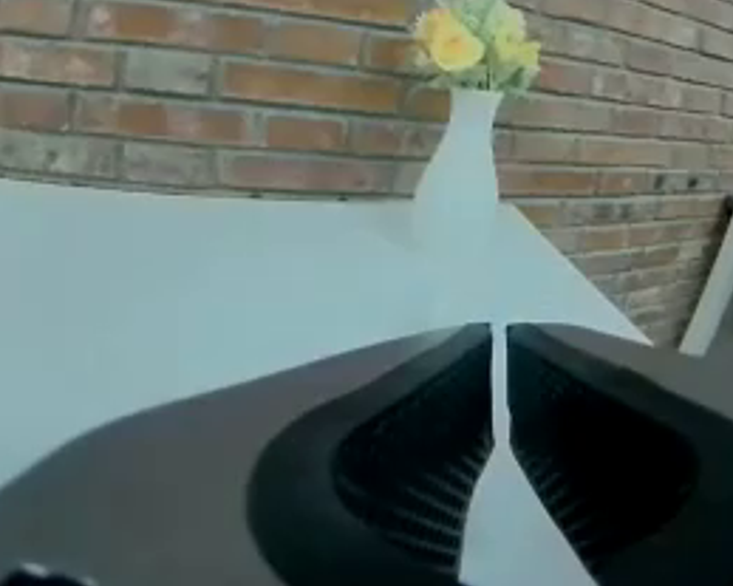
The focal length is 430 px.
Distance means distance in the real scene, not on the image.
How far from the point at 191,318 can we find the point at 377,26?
38.3cm

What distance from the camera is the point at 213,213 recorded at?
0.54m

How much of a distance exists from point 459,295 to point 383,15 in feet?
1.14

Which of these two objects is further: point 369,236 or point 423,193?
point 369,236

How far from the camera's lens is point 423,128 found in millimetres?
552

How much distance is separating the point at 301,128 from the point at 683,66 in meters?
0.65

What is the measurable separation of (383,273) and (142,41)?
0.39 metres

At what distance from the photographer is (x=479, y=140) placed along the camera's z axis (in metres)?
0.43

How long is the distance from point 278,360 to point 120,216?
0.965ft

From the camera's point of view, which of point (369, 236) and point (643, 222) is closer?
point (369, 236)

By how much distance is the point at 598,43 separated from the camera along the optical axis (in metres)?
0.50

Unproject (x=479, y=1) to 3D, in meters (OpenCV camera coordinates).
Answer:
(0.089, -0.249, 0.303)

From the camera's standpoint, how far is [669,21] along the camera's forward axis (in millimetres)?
478

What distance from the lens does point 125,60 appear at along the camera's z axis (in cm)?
46.0

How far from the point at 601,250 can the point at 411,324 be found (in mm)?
518

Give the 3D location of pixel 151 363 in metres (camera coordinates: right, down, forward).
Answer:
(-0.168, 0.062, 0.359)

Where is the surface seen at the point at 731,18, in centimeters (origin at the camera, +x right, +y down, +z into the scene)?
(66.4, -46.0, 47.9)

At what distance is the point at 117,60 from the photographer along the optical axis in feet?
1.50

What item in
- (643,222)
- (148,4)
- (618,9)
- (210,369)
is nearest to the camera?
(210,369)

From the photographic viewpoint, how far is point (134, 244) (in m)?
0.48

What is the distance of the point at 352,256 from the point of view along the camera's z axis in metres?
0.50

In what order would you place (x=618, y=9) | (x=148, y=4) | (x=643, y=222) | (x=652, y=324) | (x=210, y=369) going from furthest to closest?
(x=652, y=324)
(x=643, y=222)
(x=618, y=9)
(x=148, y=4)
(x=210, y=369)

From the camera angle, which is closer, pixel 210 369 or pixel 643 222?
pixel 210 369
